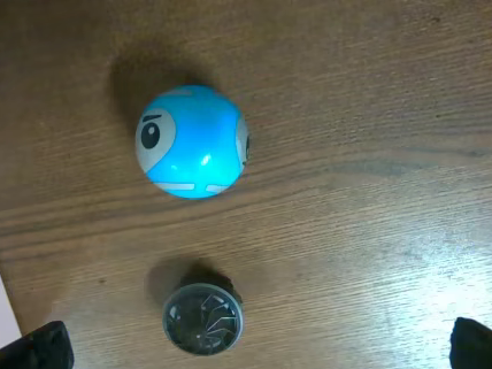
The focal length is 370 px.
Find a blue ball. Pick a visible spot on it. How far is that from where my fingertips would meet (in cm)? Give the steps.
Where the fingertips would meet: at (249, 342), depth ~ 9.5 cm
Blue ball: at (191, 128), depth ~ 17.7 cm
Forward = object depth - fingertip depth = 17.7 - 9.5 = 8.2 cm
Right of the fingertips ~ -2.8 cm
Down from the fingertips ~ -7.1 cm
Straight-line distance = sqrt(forward**2 + right**2 + down**2) = sqrt(8.2**2 + (-2.8)**2 + (-7.1)**2) = 11.2 cm
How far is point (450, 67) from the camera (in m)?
0.22
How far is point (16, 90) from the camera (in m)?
0.23
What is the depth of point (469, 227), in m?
0.25
